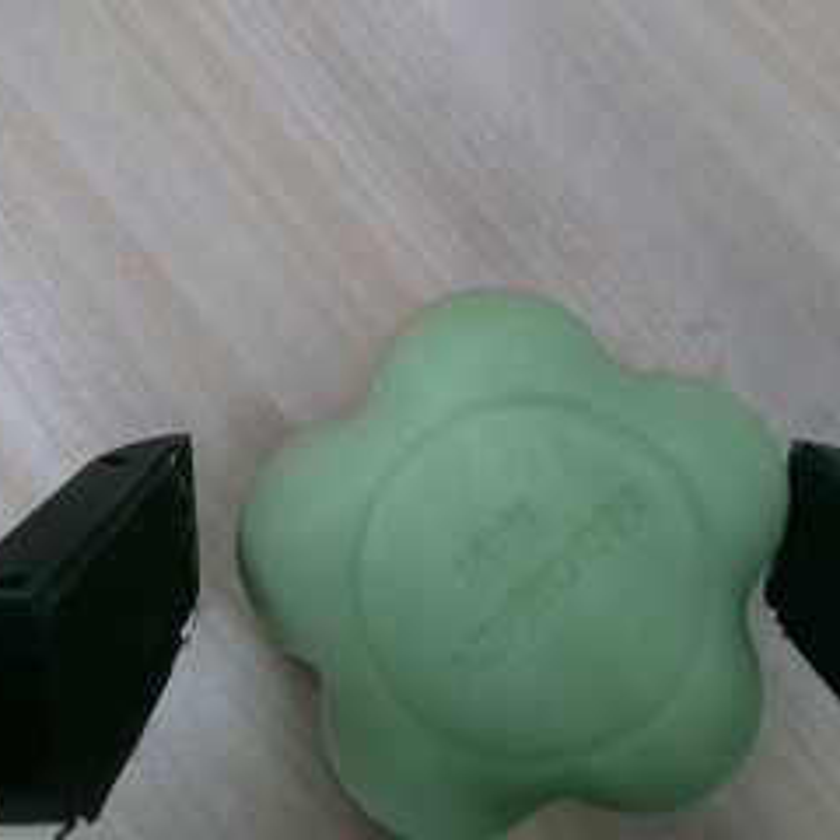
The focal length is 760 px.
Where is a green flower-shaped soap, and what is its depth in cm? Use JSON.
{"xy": [509, 533], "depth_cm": 8.2}
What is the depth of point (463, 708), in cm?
8.1
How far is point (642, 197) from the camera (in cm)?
11.8
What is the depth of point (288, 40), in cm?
11.8
